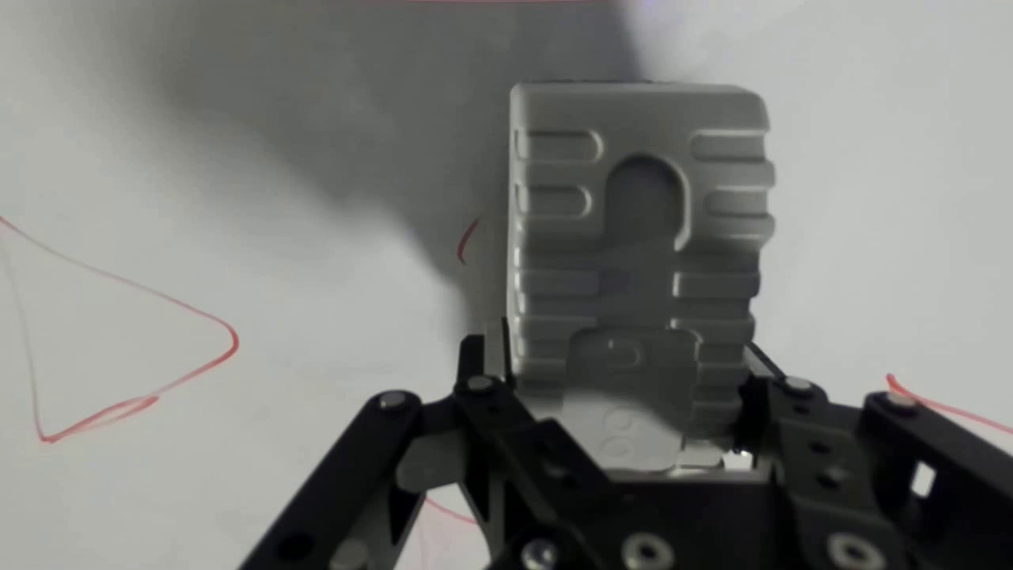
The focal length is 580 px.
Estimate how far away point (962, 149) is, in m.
0.198
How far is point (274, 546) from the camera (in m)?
0.081
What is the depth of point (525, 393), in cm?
13.7
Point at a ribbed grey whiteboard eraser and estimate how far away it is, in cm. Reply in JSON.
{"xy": [642, 228], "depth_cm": 13.0}
